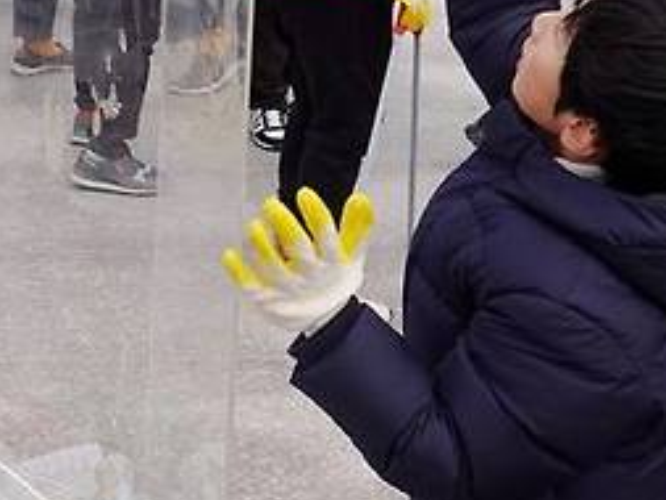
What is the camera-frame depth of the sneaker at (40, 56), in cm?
240.2
